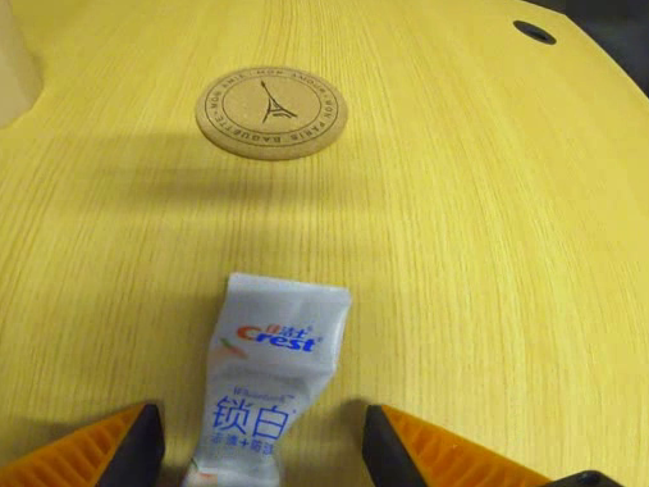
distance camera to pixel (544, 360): 18.0 cm
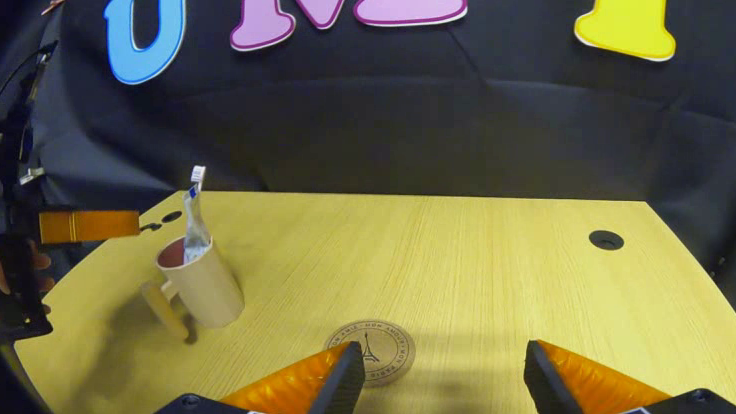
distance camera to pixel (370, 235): 49.5 cm
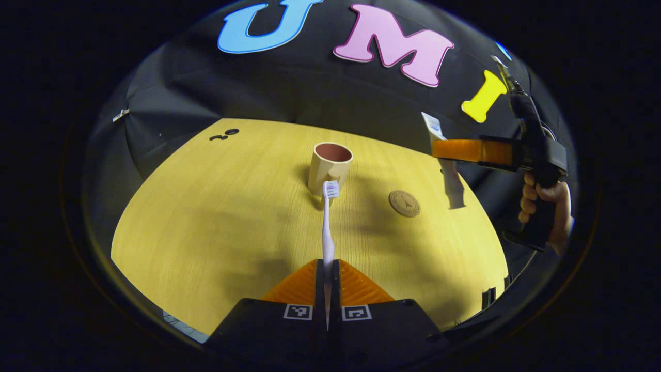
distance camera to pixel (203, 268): 16.8 cm
